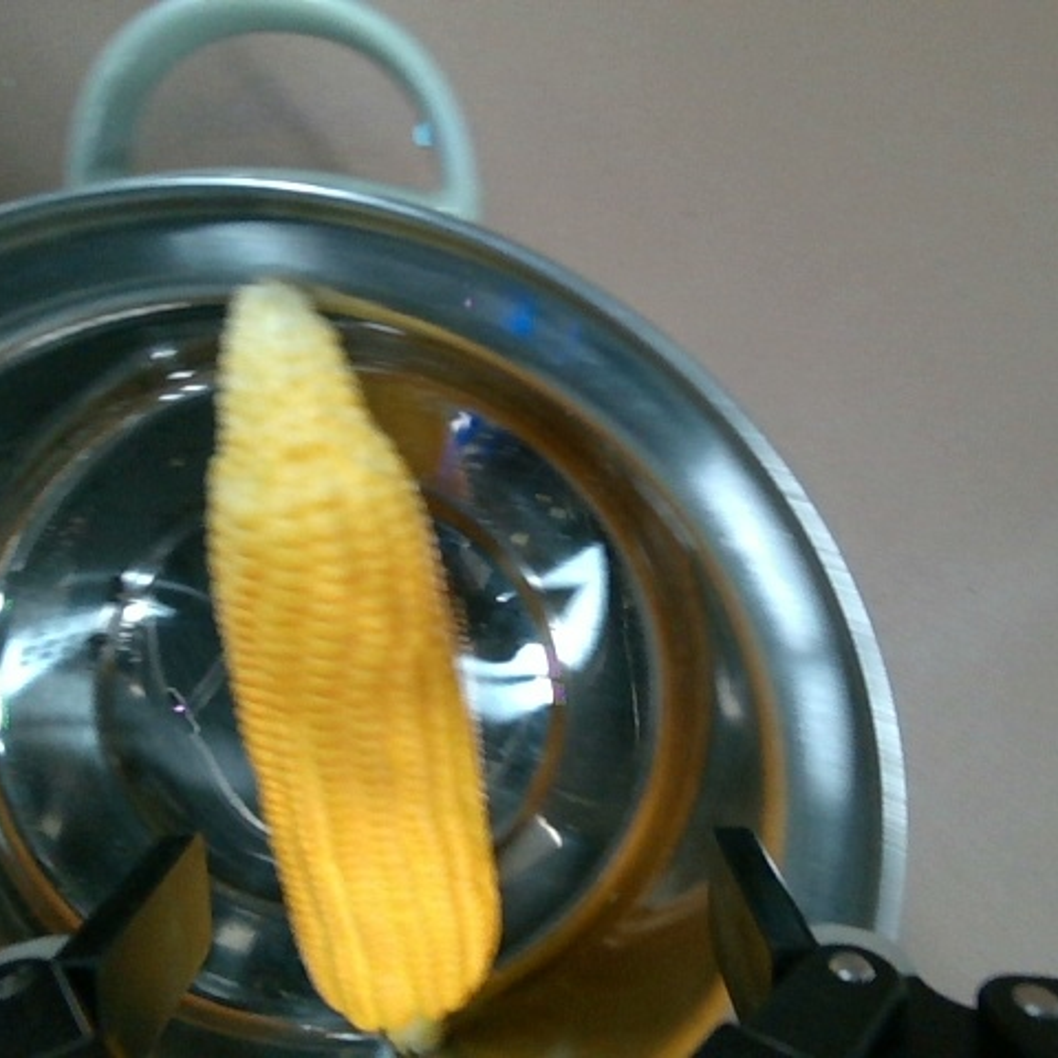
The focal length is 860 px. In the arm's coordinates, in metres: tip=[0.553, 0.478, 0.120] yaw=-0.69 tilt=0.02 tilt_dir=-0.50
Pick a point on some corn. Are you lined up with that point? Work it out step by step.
Corn: at (349, 728)
Where the gripper would land: (465, 769)
Gap right in the picture ≈ -0.025 m
Gap up in the picture ≈ 0.014 m
Picture right, in the arm's axes = (cos(yaw), sin(yaw)) = (cos(-0.69), sin(-0.69)) = (0.771, -0.637)
Picture up, in the arm's axes = (-sin(yaw), cos(yaw)) = (0.637, 0.771)
Move = gap right * picture right + gap up * picture up = -0.025 * (0.771, -0.637) + 0.014 * (0.637, 0.771) = (-0.010, 0.027) m
New position = tip + move = (0.553, 0.478) + (-0.010, 0.027) = (0.543, 0.505) m
Distance to move = sqrt((-0.010)^2 + 0.027^2) = 0.029 m
Lined up (within 0.02 m)? 0.029 >= 0.02, so no
